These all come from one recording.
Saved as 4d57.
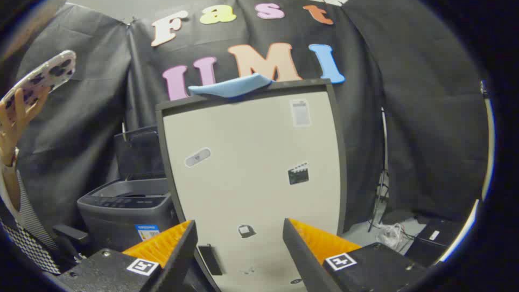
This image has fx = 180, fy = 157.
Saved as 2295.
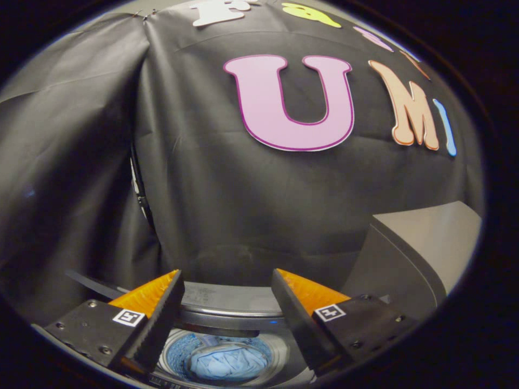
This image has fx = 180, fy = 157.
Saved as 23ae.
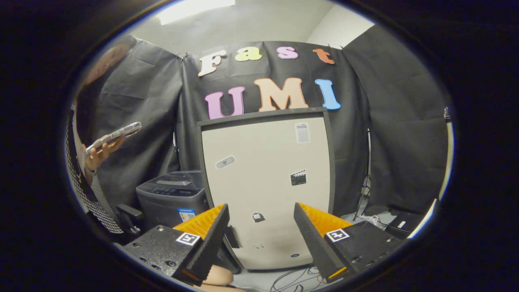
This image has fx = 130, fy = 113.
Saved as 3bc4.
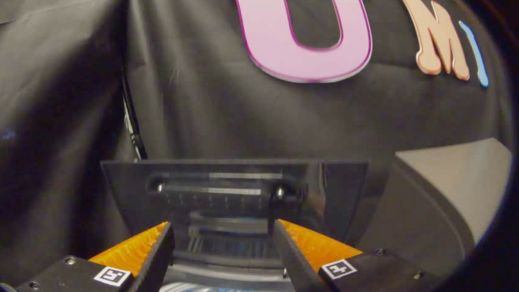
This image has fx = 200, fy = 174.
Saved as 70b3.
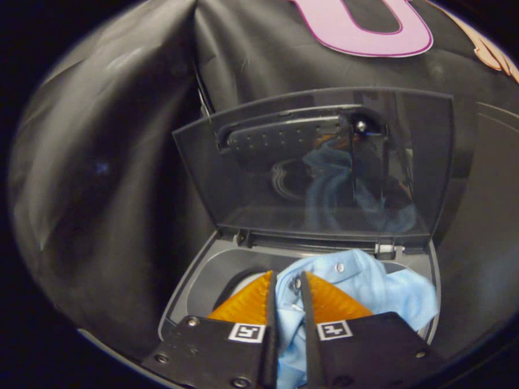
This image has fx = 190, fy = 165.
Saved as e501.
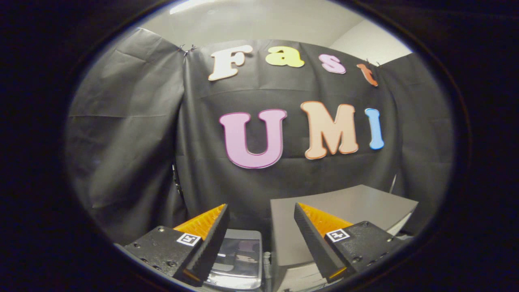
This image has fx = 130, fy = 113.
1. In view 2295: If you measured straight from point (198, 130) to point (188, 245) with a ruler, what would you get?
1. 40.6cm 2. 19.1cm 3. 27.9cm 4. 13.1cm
3
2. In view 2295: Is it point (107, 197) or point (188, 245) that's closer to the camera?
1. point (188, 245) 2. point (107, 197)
2
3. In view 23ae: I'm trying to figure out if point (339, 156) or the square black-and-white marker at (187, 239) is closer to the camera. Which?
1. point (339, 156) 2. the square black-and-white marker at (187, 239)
2
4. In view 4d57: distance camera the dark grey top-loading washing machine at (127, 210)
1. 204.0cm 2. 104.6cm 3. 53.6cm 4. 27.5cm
4
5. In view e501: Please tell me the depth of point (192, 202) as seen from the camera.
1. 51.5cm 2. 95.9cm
1
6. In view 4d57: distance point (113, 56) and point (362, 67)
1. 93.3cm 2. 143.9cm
2
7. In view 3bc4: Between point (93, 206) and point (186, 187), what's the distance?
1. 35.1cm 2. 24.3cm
2
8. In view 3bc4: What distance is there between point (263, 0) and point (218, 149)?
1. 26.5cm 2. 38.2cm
2
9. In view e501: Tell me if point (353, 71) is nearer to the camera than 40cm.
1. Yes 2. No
2
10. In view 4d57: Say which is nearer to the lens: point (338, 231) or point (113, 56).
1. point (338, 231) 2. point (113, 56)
1
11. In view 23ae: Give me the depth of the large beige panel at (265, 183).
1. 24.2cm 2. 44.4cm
1
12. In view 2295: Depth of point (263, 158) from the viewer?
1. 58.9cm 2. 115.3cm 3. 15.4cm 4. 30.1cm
4
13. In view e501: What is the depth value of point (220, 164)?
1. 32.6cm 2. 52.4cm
2
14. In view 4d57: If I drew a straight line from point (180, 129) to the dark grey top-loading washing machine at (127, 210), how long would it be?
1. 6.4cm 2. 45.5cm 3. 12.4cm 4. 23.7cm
4
